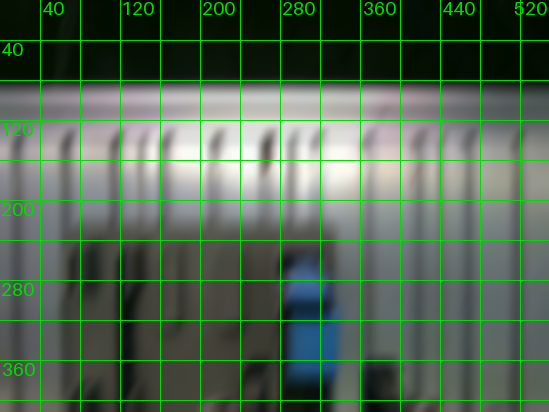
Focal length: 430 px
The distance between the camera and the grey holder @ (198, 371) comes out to thirty-three centimetres.
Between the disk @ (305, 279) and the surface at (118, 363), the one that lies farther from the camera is the surface at (118, 363).
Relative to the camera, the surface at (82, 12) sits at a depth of one hundred twenty-two centimetres.
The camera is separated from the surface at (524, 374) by thirty-three centimetres.
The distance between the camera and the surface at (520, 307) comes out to thirty-three centimetres.
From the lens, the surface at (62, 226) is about thirty-four centimetres away.
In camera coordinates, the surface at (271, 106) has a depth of thirty-four centimetres.
